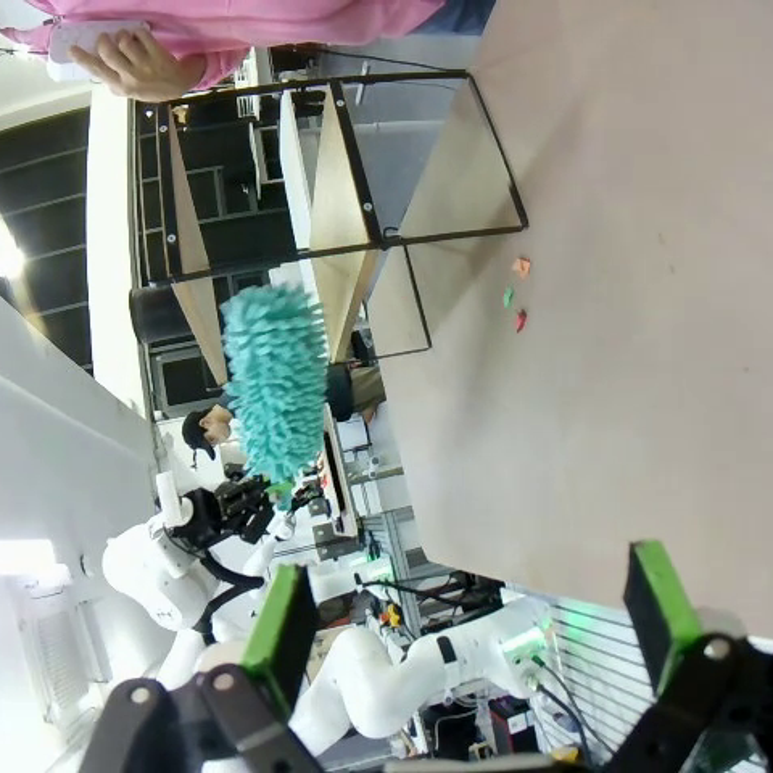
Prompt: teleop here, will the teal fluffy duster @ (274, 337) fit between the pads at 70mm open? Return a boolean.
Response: false

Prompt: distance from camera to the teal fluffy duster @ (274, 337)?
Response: About 554mm from the camera.

